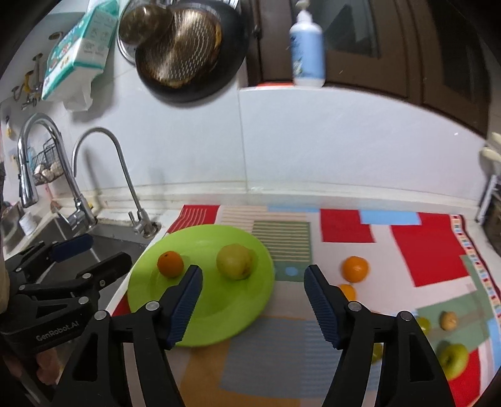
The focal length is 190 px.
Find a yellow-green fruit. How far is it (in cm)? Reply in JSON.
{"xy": [235, 261], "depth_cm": 23.7}
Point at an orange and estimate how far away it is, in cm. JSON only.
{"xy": [354, 268], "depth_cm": 22.2}
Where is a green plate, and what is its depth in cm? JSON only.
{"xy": [200, 329], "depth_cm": 18.9}
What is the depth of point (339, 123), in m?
0.287
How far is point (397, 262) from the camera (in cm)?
24.7
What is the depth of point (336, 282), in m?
0.241
